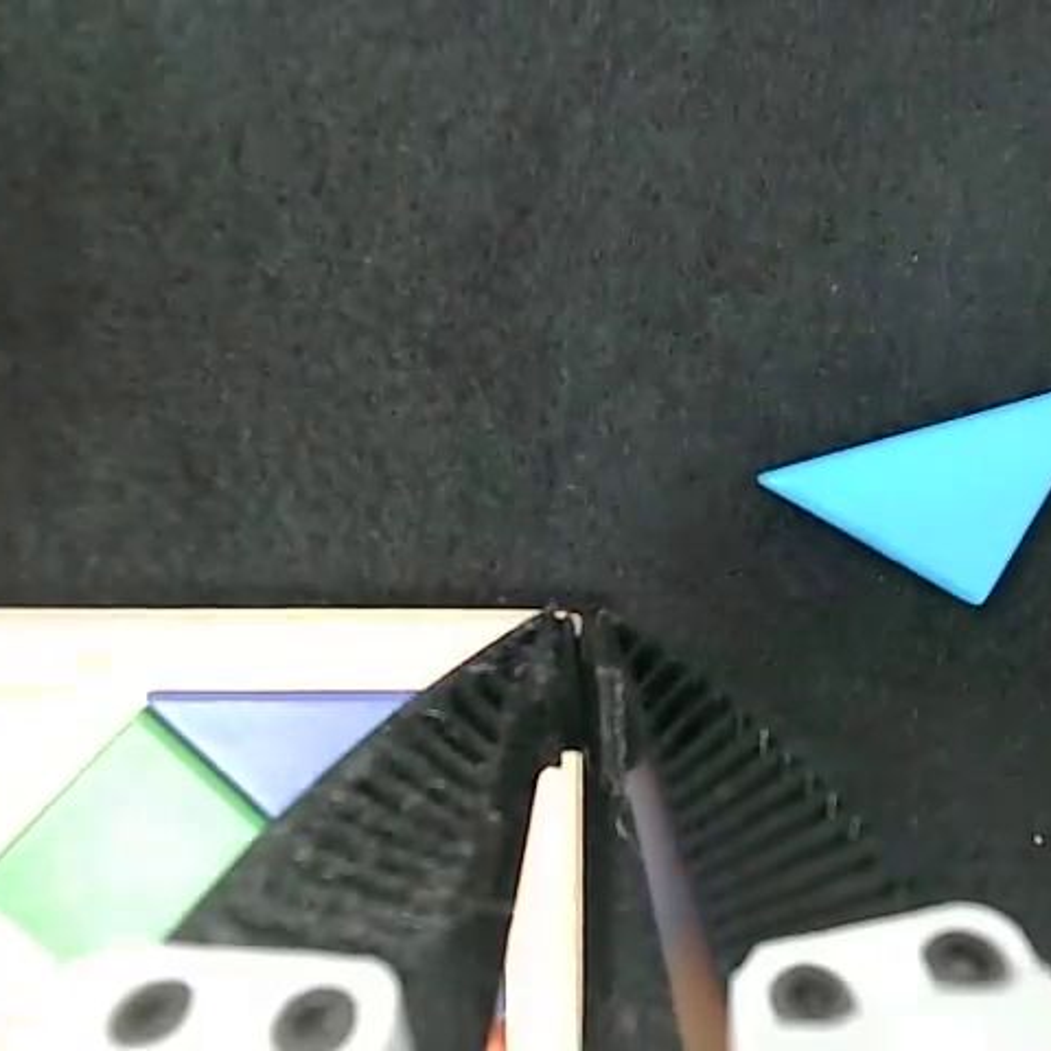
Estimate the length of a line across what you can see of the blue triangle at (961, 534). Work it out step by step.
Physical size ~ 2.6 cm
Edges: (931, 425), (981, 604)
Apparent size = sqrt((981 - 931)**2 + (604 - 425)**2) = 186 px
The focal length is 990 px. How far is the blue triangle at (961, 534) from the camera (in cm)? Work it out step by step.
Distance = focal length * physical size / apparent size = 990 * 2.6 / 186 = 13.8 cm
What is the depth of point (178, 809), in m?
0.14
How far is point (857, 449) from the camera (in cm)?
13.9
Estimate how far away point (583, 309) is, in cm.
13.9
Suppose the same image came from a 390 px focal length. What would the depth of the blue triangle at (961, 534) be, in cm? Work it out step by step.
Distance = focal length * physical size / apparent size = 390 * 2.6 / 186 = 5.5 cm
